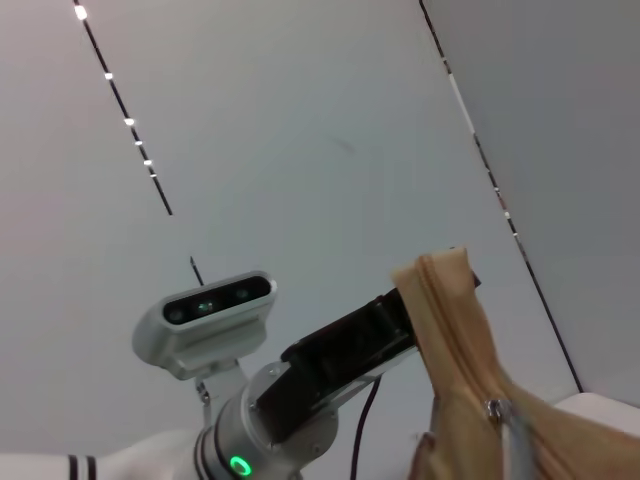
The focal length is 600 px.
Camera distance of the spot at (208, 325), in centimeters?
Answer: The spot at (208, 325) sits about 36.3 cm away.
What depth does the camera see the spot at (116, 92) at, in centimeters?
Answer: Its depth is about 74.9 cm.
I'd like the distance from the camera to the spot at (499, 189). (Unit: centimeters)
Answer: 84.2 cm.
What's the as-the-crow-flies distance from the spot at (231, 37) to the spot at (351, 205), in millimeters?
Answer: 263 mm or so.
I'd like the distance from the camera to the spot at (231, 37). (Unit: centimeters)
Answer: 77.4 cm, roughly.
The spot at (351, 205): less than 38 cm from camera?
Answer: no
